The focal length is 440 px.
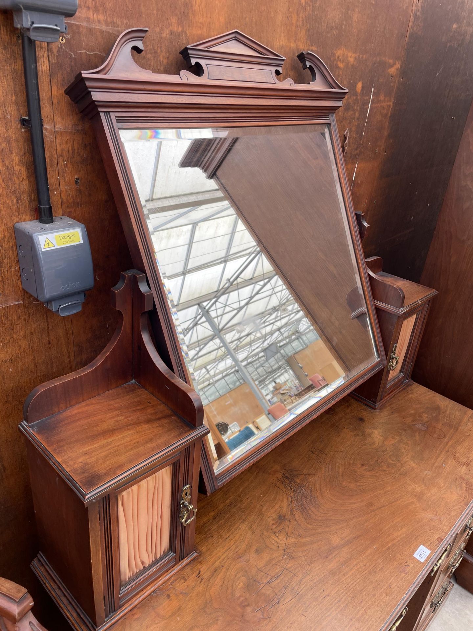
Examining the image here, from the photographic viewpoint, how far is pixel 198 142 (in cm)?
114

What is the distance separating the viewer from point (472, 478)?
146cm

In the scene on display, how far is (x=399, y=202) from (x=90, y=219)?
1734 mm

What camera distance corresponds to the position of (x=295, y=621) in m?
1.02

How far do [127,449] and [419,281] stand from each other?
1.78 meters

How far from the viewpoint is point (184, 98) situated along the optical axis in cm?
106

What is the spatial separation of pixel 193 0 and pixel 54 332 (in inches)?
35.8

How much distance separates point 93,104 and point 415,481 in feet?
4.59

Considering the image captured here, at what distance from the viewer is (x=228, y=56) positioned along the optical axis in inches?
45.5

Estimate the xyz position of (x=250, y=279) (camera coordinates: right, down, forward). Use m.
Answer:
(0.04, -0.10, 1.29)

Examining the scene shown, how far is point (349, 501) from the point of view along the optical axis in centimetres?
132

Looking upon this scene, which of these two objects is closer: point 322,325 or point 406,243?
point 322,325

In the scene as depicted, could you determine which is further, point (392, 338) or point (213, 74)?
point (392, 338)

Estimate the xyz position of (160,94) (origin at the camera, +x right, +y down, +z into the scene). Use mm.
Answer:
(-175, -509, 1018)

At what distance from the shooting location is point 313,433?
61.7 inches

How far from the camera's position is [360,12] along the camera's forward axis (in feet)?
5.13

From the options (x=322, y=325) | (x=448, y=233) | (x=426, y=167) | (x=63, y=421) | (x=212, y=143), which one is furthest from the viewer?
(x=426, y=167)

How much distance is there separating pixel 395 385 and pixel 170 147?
1305 millimetres

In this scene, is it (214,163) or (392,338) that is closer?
(214,163)

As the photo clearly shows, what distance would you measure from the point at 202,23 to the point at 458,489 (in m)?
1.56

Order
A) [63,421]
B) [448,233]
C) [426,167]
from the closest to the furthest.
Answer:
1. [63,421]
2. [448,233]
3. [426,167]

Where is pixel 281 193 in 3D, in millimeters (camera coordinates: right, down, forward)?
(145, -397, 1438)

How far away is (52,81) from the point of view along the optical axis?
0.93m
